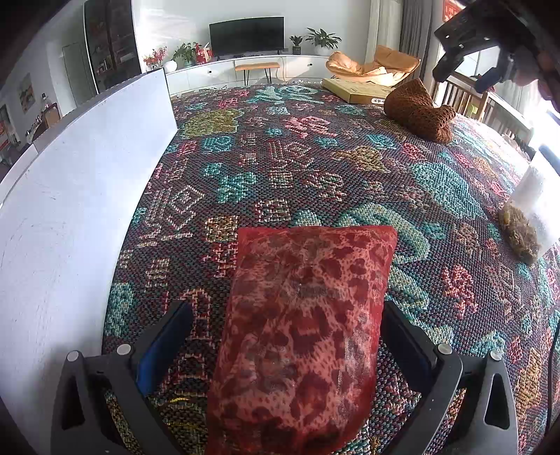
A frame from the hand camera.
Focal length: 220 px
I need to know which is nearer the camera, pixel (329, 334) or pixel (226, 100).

Looks like pixel (329, 334).

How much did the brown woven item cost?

Can't tell from the photo.

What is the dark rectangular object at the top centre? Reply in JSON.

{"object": "flat screen, like a TV or monitor"}

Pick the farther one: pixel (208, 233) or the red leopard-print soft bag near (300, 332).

The more distant is pixel (208, 233).

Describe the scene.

A gripper's black fingers are at a patterned, multicoloured woven surface, with a red, dark-spotted soft item between them. Further back are a brown woven item and a tan, curved object, and part of another black gripper shows at the top right. Behind them is a room with a dark screen on a white cabinet and some potted plants.

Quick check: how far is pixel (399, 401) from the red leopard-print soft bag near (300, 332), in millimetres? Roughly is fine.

About 83 mm apart.

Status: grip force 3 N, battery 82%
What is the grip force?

3 N

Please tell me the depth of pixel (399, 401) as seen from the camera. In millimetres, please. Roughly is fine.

Its depth is about 78 mm.

